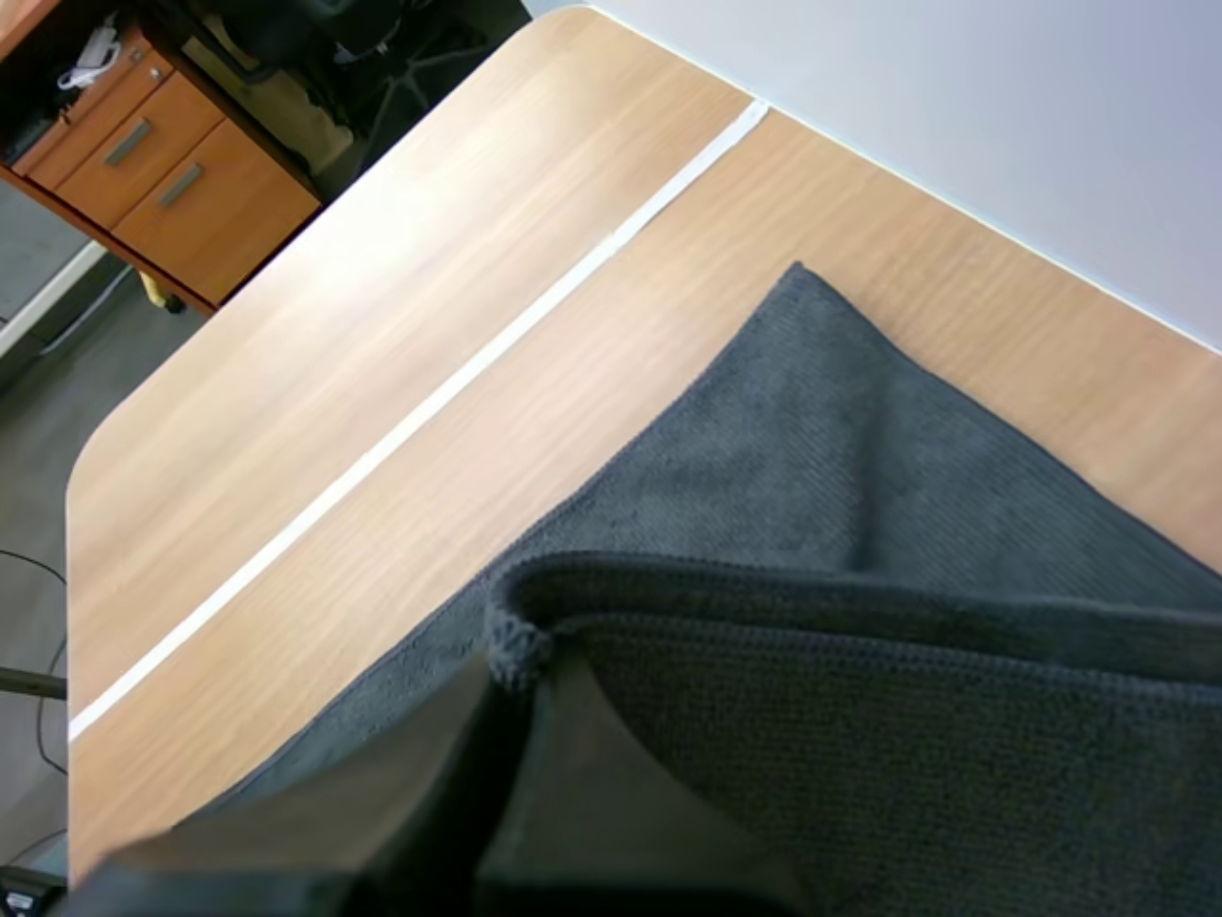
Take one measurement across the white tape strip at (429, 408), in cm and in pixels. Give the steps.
Physical span ~ 44.5 cm
Endpoints: (69, 733), (765, 105)
Span in pixels = sqrt((765 - 69)**2 + (733 - 105)**2) = 937 px
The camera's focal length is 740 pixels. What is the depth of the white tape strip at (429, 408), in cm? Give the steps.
Depth = focal length * physical span / span in pixels = 740 * 44.5 / 937 = 35.1 cm
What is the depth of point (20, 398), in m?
2.239
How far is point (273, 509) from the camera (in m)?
0.361
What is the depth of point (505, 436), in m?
0.307
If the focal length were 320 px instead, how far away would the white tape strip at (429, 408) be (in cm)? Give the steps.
Depth = focal length * physical span / span in pixels = 320 * 44.5 / 937 = 15.2 cm
